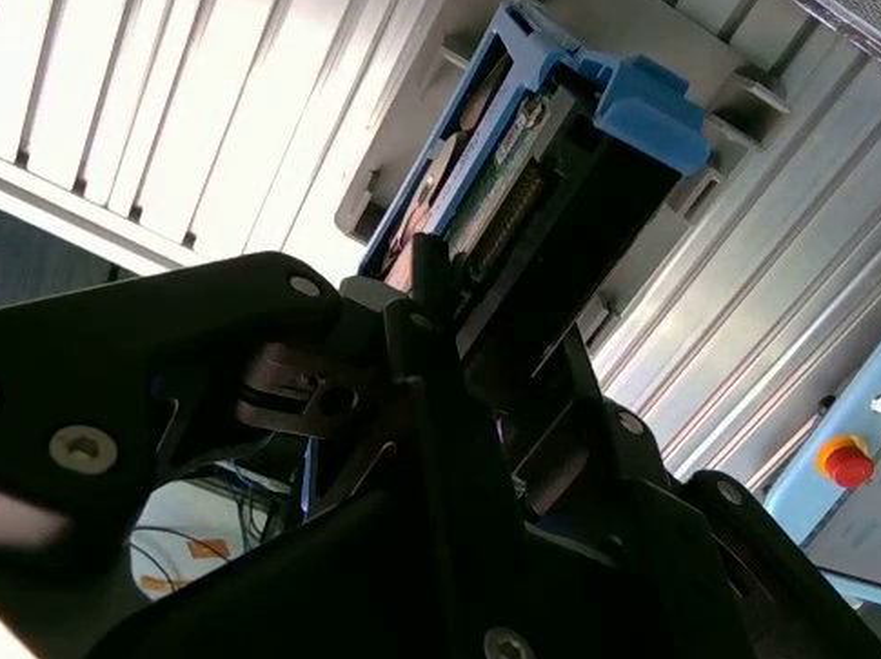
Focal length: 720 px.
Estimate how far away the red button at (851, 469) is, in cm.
51.2
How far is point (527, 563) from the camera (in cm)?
7.8
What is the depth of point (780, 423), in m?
0.555
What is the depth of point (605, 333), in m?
0.491
